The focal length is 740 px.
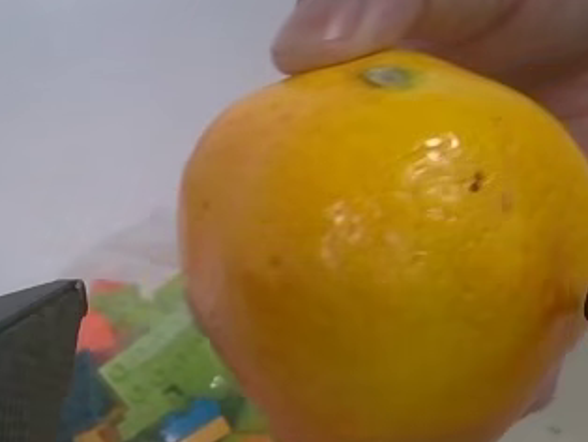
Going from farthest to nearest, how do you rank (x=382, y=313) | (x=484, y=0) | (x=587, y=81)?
1. (x=587, y=81)
2. (x=484, y=0)
3. (x=382, y=313)

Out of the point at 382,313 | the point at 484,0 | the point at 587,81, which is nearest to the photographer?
the point at 382,313

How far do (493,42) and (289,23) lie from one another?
5.0cm

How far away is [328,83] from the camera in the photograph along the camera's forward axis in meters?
0.109

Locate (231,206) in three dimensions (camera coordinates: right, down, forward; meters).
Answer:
(-0.009, -0.002, 0.101)

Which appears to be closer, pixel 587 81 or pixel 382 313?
pixel 382 313

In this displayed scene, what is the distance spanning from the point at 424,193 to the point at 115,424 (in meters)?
0.328

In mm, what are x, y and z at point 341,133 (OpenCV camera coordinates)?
(6, -12, 99)

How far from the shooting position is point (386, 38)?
0.123 meters

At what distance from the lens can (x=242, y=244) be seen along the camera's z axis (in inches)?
3.92

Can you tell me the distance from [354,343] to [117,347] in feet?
1.135

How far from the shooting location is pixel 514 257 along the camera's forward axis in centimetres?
9.8

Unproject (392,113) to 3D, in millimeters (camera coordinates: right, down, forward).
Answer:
(13, -14, 101)

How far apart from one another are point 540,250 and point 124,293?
41.3cm

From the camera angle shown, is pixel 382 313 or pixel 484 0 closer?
pixel 382 313

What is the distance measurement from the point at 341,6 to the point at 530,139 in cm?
3.7

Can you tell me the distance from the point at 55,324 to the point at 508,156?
0.207ft

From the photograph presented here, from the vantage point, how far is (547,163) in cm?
10.6

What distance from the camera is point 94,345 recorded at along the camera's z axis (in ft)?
1.378

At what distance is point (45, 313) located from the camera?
0.292ft

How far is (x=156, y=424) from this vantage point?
1.241 ft

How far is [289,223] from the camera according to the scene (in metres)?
0.096
